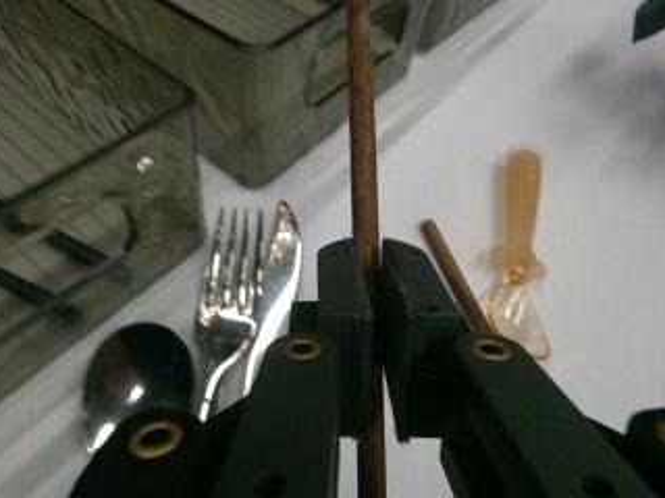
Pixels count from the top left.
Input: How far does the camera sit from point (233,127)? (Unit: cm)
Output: 19.7cm
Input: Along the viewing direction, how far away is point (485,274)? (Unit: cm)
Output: 21.5cm
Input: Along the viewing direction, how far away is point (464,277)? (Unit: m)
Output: 0.213m
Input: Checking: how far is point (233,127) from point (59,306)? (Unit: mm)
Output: 99mm
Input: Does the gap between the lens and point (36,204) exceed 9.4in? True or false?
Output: False
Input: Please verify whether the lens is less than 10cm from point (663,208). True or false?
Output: False
